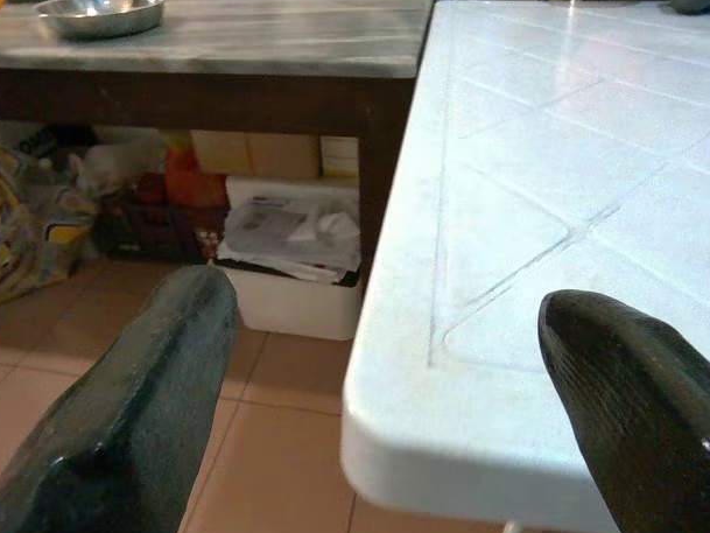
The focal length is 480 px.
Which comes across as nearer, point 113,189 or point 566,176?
point 566,176

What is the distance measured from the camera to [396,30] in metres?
0.55

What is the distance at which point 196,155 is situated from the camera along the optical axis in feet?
3.62

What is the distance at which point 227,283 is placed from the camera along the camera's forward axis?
0.09m

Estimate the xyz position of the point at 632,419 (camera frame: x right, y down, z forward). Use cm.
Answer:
(4.1, 2.3, 7.0)

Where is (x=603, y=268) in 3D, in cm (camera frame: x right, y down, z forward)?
(10.7, 0.1, 20.4)

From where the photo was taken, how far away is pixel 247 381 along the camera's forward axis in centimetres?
100.6

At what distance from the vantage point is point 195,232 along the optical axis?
1.25m

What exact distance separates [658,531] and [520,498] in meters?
0.08

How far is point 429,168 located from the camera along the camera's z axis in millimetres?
281

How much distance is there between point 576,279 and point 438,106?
8.28 inches

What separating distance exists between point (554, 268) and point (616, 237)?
44 mm

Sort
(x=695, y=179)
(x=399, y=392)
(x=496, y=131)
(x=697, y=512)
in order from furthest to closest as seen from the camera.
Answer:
(x=496, y=131) > (x=695, y=179) > (x=399, y=392) > (x=697, y=512)

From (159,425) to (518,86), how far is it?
1.337 ft

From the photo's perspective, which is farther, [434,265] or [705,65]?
[705,65]

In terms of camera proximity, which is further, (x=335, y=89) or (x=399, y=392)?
(x=335, y=89)

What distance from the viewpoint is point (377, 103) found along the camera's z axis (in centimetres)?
49.9

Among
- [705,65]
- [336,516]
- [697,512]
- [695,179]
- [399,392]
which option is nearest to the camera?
[697,512]

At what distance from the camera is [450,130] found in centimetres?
32.8

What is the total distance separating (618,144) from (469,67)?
186mm

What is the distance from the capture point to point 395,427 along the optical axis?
0.461 feet

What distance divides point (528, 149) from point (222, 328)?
263mm

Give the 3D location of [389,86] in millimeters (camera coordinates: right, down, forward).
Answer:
(36, -181, 482)
